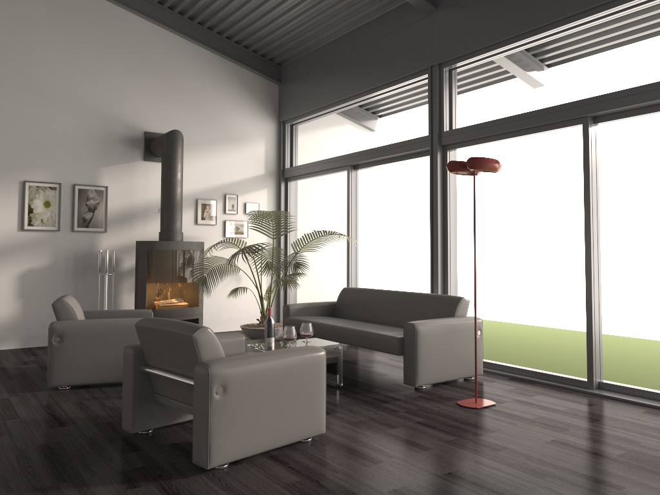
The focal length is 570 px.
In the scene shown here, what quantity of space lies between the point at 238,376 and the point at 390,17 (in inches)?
196

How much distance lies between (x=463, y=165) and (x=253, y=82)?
4970 millimetres

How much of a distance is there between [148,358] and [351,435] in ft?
4.25

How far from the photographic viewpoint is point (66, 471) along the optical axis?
2.85 m

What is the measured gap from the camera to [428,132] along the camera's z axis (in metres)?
6.07

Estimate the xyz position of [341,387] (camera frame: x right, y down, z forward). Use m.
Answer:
(0.10, 1.33, 4.69)

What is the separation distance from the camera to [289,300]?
332 inches

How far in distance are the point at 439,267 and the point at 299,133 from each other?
12.7ft

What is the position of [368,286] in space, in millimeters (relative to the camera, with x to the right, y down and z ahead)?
(649, 1017, 9510)

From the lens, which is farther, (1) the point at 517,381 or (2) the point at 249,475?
(1) the point at 517,381

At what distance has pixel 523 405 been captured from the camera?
4129 millimetres

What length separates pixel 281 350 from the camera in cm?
323

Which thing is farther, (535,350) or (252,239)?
(252,239)

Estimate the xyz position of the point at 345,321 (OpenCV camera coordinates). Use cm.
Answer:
(16, 96, 567)

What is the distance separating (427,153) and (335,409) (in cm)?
323

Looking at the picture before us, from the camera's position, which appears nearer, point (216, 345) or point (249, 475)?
point (249, 475)

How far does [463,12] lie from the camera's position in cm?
567

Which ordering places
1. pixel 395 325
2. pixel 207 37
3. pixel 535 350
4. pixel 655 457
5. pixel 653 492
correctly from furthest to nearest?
pixel 207 37 > pixel 535 350 > pixel 395 325 > pixel 655 457 > pixel 653 492

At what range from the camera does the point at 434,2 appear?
6.00 meters

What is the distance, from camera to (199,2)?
729 cm

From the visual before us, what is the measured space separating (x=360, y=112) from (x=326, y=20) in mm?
2555

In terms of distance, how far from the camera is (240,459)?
2941 millimetres

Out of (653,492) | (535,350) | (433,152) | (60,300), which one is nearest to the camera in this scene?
(653,492)
